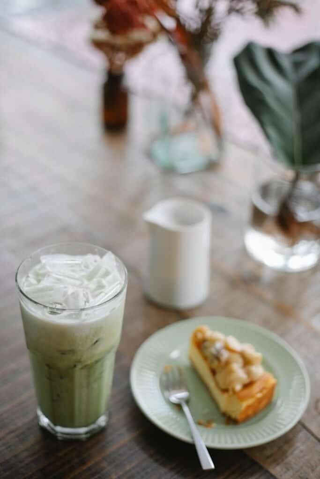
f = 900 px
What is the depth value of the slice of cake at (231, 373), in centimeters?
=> 77.1 cm
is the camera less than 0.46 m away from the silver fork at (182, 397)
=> Nope
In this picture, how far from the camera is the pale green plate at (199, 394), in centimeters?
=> 80.7 cm
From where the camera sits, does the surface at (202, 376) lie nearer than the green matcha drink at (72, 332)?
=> Nope
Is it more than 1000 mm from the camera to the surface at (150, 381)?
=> Nope
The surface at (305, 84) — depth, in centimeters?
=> 101.0 cm
